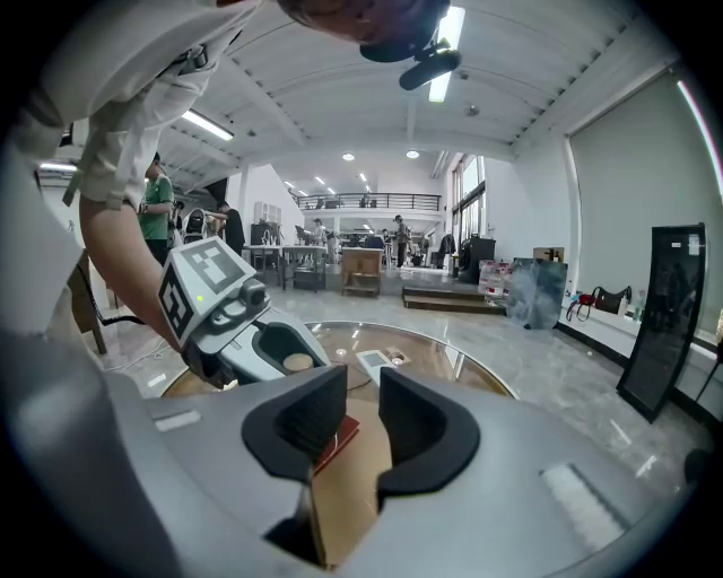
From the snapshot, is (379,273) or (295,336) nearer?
(295,336)

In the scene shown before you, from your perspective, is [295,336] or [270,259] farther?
[270,259]

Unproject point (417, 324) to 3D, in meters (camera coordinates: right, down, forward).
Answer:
(0.545, 0.422, 1.704)

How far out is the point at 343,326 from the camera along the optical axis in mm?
512

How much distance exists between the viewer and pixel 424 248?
23.815 ft

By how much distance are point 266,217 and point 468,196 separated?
6.48 meters

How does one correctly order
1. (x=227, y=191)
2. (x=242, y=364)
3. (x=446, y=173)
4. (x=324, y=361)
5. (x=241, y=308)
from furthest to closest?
(x=446, y=173) > (x=227, y=191) > (x=324, y=361) > (x=241, y=308) > (x=242, y=364)

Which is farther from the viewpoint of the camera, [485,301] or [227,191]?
[227,191]

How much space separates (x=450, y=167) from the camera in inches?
231.16

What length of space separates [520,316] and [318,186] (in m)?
8.31

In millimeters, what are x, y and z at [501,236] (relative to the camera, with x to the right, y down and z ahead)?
(2723, -952, 2822)

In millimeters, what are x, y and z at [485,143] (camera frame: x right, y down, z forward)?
(2081, -2430, 2076)

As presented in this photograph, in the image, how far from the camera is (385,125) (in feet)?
7.36

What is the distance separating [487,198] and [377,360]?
4628 mm

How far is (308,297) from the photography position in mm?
2599

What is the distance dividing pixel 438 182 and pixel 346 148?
5559 millimetres

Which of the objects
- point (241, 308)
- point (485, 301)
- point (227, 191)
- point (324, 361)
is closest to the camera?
point (241, 308)

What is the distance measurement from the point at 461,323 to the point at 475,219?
4353 millimetres

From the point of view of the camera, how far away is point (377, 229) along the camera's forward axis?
7612 mm

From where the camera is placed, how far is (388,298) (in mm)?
2745

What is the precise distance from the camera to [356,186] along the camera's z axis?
691.4 cm

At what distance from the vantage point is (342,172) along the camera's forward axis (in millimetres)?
6584

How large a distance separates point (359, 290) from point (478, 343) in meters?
1.90
